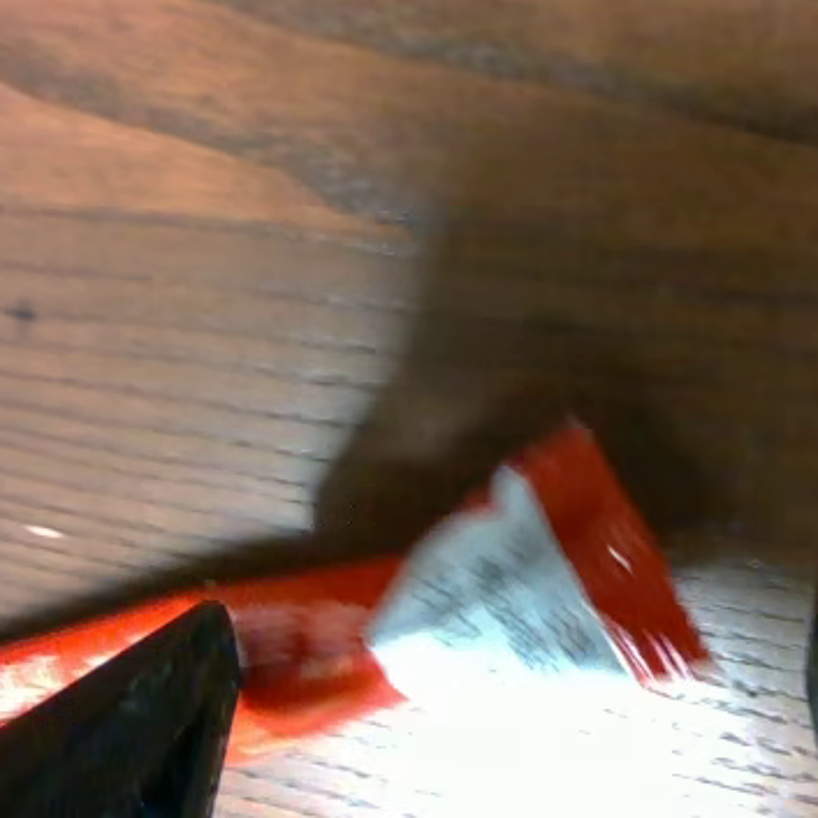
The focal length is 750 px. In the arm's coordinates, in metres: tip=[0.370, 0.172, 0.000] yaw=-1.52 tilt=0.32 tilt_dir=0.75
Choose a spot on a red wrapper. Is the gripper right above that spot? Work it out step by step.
Red wrapper: pixel (527, 599)
Spot straight below the gripper: (515, 673)
Gap right in the image ≈ 0.002 m
Gap up in the image ≈ 0.012 m
Image right, in the arm's axes = (cos(yaw), sin(yaw)) = (cos(-1.52), sin(-1.52)) = (0.051, -0.999)
Image up, in the arm's axes = (-sin(yaw), cos(yaw)) = (0.999, 0.051)
Move = gap right × image right + gap up × image up = 0.002 × (0.051, -0.999) + 0.012 × (0.999, 0.051) = (0.012, -0.001) m
New position = tip + move = (0.370, 0.172) + (0.012, -0.001) = (0.382, 0.171) m
Length of the move = √(0.012² + (-0.001)²) = 0.012 m
Lined up (within 0.02 m)? 0.012 < 0.02, so yes
